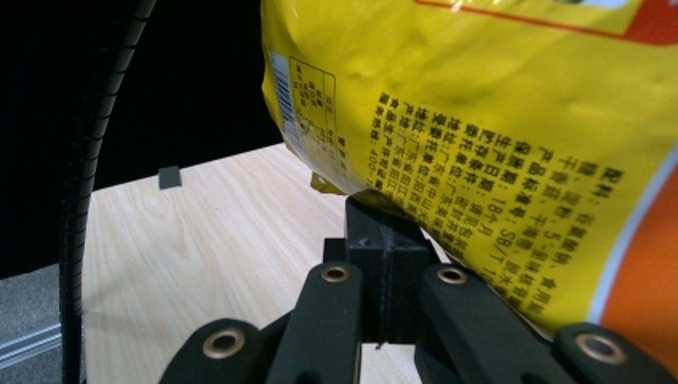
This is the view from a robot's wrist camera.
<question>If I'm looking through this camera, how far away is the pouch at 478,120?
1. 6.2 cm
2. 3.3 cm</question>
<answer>1</answer>
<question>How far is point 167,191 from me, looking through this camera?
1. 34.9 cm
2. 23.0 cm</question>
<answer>1</answer>
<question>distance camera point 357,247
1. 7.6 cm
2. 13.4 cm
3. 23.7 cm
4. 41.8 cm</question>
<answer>1</answer>
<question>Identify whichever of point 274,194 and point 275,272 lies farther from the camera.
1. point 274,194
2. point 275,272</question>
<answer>1</answer>
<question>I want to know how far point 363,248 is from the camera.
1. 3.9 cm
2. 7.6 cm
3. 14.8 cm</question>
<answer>2</answer>
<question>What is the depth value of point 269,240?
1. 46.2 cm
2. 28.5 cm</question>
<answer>2</answer>
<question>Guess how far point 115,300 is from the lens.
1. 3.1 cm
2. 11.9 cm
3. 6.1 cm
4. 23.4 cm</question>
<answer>4</answer>
